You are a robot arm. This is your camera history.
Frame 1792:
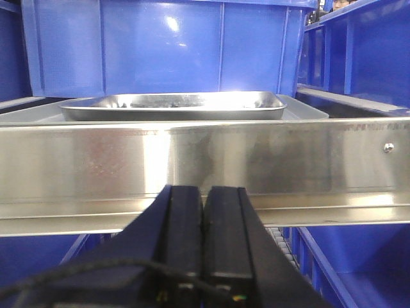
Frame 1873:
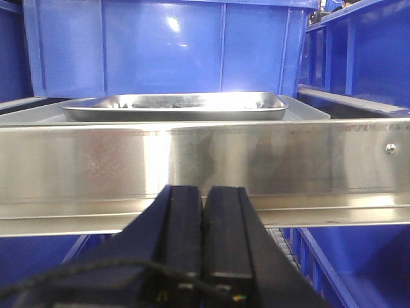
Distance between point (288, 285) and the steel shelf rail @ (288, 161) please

19.2 cm.

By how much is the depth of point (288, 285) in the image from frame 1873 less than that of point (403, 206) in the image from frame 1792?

19.7 cm.

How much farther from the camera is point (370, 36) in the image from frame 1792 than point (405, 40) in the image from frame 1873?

7.3 cm.

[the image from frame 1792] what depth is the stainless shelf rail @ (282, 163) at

25.1 cm.

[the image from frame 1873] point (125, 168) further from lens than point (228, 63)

No.

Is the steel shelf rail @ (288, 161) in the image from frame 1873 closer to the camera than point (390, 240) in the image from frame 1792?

Yes.

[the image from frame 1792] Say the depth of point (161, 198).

10.7 cm.

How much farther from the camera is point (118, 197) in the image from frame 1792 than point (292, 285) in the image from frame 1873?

18.4 cm.

